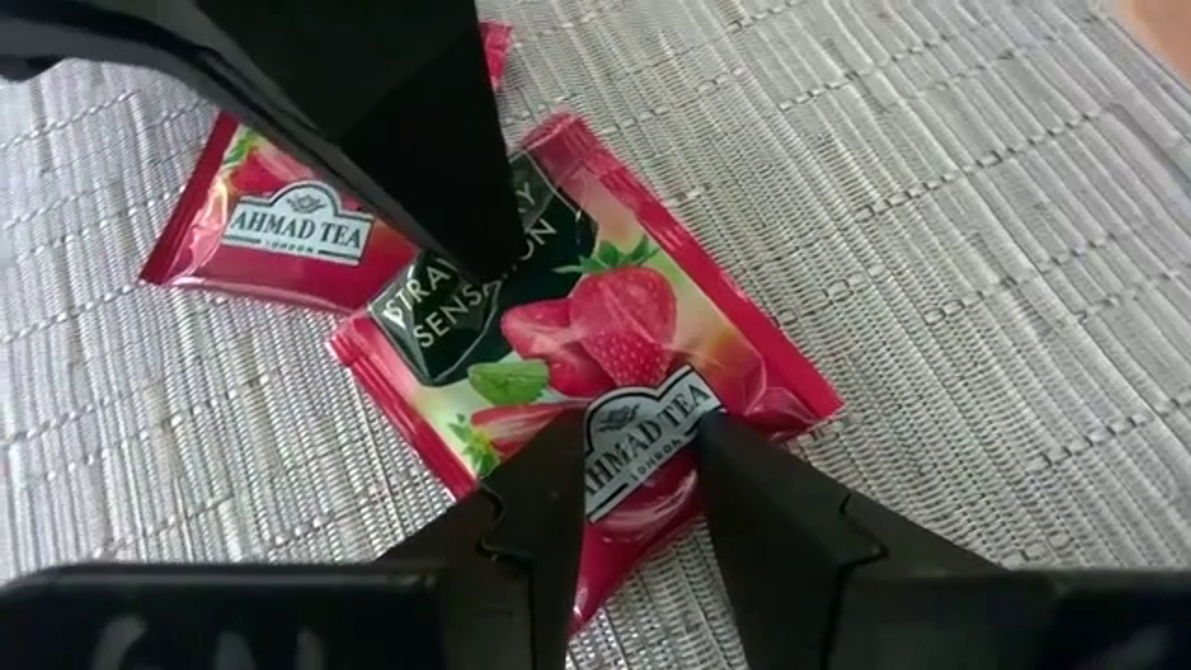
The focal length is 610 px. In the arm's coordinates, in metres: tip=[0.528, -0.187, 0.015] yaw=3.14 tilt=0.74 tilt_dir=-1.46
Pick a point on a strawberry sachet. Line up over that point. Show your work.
Strawberry sachet: pixel (596, 354)
Where the gripper would land: (656, 446)
Gap right in the image ≈ -0.010 m
Gap up in the image ≈ 0.015 m
Image right, in the arm's axes = (cos(yaw), sin(yaw)) = (cos(3.14), sin(3.14)) = (-1.000, 0.002)
Image up, in the arm's axes = (-sin(yaw), cos(yaw)) = (-0.002, -1.000)
Move = gap right * image right + gap up * image up = -0.010 * (-1.000, 0.002) + 0.015 * (-0.002, -1.000) = (0.010, -0.015) m
New position = tip + move = (0.528, -0.187) + (0.010, -0.015) = (0.538, -0.202) m
Distance to move = sqrt(0.010^2 + (-0.015)^2) = 0.018 m
Lined up to begin with (within 0.02 m)? 0.018 < 0.02, so yes
